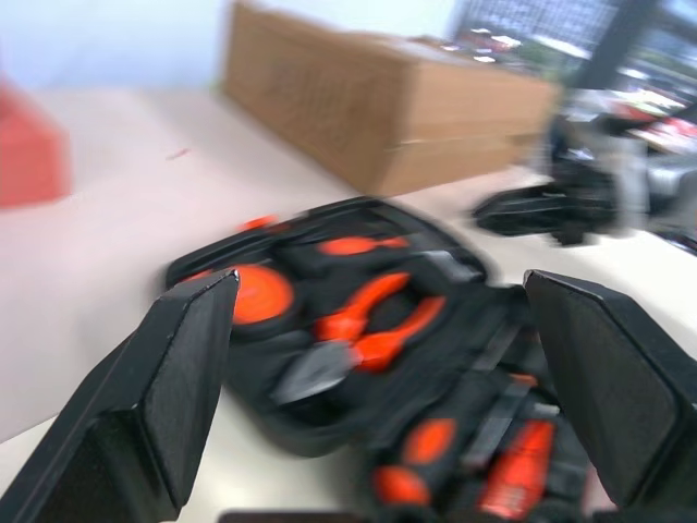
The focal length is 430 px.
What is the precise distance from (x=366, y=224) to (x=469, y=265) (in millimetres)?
92

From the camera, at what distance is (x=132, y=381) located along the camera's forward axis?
0.199ft

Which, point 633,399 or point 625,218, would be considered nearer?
point 633,399

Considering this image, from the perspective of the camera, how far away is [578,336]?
0.265 ft

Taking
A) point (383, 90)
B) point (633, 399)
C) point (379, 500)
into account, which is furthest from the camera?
point (383, 90)

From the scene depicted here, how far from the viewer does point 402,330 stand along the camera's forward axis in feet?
0.867

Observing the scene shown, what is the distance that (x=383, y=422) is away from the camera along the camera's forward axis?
215mm

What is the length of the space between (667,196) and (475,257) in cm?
15.5

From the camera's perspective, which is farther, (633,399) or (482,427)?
(482,427)

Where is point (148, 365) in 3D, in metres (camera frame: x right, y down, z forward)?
(-0.029, 0.015, 0.063)

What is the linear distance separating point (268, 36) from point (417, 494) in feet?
1.635

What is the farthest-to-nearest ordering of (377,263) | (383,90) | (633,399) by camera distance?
(383,90) → (377,263) → (633,399)

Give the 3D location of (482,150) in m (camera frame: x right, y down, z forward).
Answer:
(0.171, -0.145, 0.543)

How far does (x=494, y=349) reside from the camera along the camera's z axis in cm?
28.4

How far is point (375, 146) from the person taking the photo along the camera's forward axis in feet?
1.445

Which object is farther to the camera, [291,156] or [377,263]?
[291,156]

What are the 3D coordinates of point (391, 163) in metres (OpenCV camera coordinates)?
(0.044, -0.102, 0.435)

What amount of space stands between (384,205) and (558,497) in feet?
0.846

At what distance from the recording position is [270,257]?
0.958 feet

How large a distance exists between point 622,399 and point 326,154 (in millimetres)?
449

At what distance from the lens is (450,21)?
3.489ft

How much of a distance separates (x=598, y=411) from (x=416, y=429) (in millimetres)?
155

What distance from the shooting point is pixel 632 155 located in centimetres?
33.4
